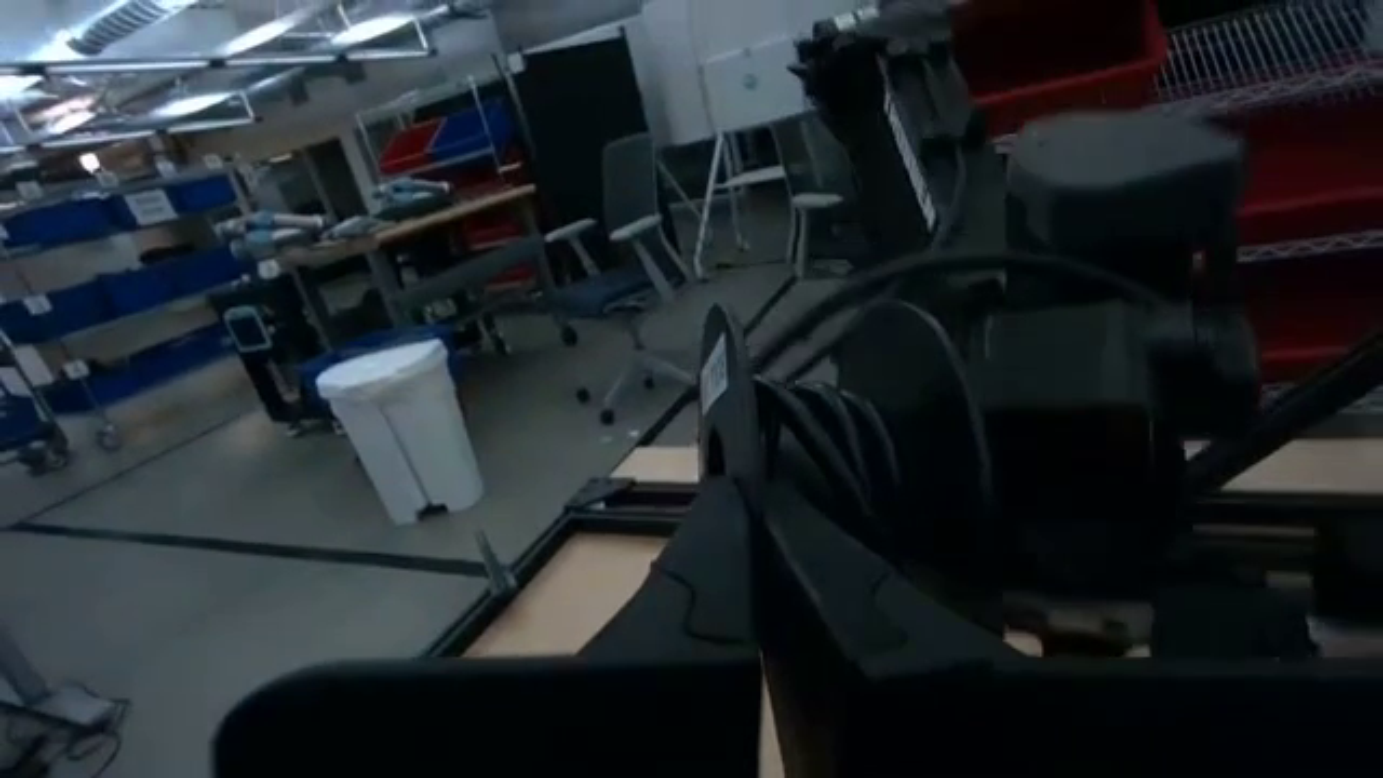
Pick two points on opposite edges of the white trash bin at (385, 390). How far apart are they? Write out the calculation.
Physical span ≈ 38.3 cm
Edge pixels: (354, 448), (460, 419)
Span in pixels = √((460 − 354)² + (448 − 419)²) = 110 px
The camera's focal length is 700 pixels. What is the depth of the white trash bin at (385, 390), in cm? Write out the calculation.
Depth = focal length × physical span / span in pixels = 700 × 38.3 / 110 = 243.7 cm
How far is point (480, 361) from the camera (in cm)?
450.3
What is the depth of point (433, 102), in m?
4.949
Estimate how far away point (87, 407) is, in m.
4.289
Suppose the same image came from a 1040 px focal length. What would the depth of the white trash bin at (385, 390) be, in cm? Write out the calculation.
Depth = focal length × physical span / span in pixels = 1040 × 38.3 / 110 = 362.1 cm
